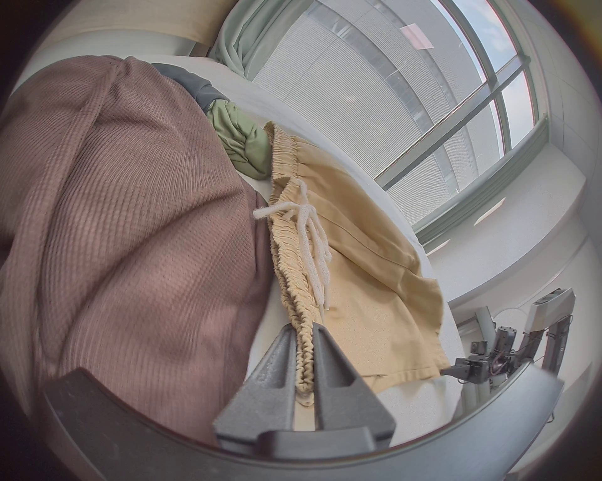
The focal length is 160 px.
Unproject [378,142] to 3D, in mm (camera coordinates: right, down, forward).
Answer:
(622, -793, 1106)

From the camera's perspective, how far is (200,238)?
3.28 inches

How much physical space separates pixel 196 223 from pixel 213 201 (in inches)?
0.82

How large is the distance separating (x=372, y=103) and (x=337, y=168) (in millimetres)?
1231

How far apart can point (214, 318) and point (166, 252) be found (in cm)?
4.6

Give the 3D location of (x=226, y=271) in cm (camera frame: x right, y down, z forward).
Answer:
(-4.7, 1.9, 9.6)

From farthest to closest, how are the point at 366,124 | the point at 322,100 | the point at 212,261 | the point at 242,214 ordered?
the point at 366,124
the point at 322,100
the point at 242,214
the point at 212,261

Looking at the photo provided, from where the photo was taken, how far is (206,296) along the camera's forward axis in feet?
0.27

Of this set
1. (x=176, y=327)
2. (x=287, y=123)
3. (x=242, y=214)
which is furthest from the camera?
(x=287, y=123)

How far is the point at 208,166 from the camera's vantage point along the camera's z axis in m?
0.10

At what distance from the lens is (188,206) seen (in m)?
0.08

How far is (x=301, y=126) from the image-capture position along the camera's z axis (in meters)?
0.55

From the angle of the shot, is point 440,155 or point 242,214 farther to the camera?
point 440,155

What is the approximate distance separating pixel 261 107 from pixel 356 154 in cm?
103.9

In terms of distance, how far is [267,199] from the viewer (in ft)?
0.62

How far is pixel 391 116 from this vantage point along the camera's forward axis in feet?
3.08

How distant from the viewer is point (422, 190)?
1316 millimetres

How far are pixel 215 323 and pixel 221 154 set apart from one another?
0.452 ft

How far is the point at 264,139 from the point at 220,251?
163 mm

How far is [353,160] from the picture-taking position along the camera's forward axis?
1.23 metres

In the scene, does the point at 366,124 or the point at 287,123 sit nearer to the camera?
the point at 287,123

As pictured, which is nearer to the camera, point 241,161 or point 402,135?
point 241,161

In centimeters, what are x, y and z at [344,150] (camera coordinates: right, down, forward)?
(34.2, -71.4, 116.2)
